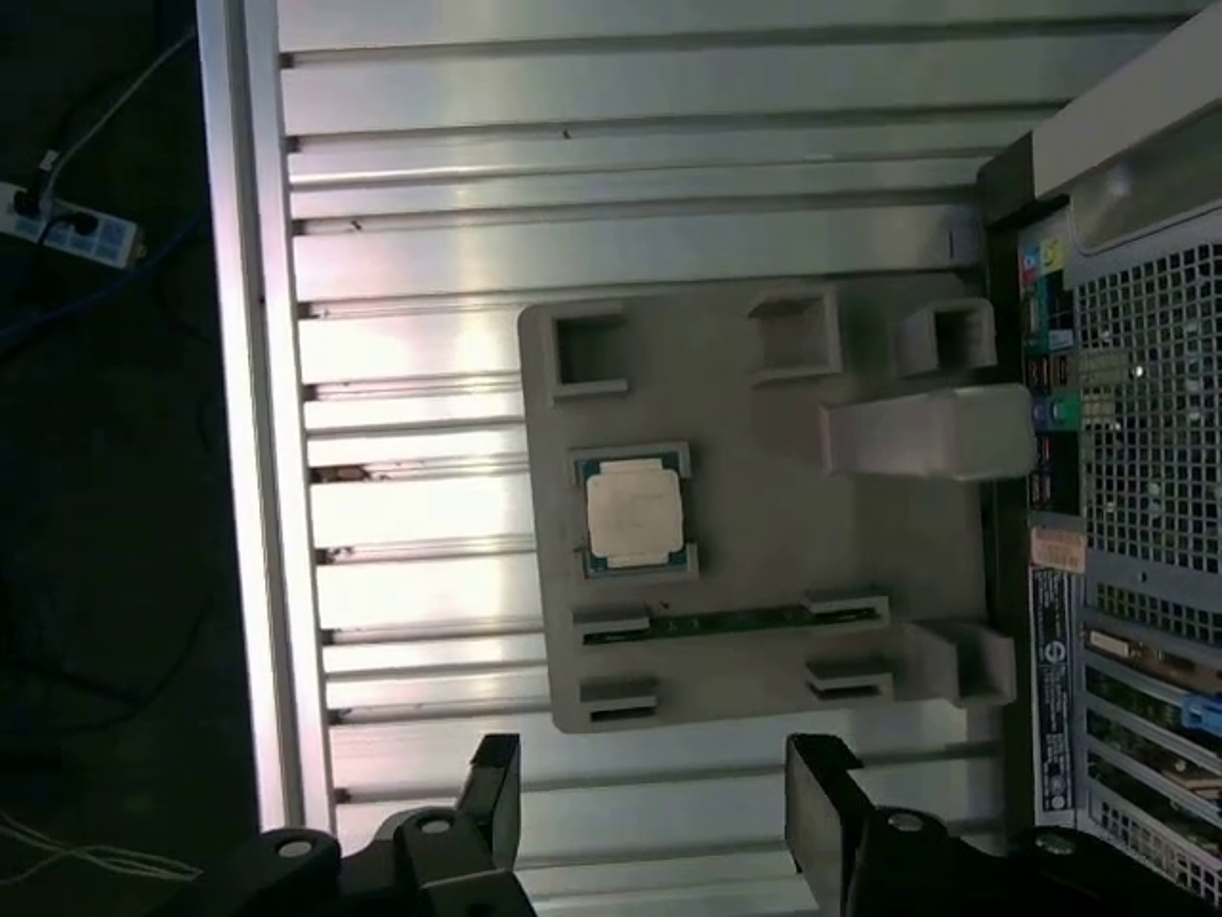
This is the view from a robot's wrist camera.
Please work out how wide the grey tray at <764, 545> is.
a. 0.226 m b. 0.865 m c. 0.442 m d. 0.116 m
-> a
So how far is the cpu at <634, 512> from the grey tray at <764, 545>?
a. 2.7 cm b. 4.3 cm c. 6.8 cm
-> c
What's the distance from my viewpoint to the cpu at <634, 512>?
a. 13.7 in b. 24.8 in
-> a
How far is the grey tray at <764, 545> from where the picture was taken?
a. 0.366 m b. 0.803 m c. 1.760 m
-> a
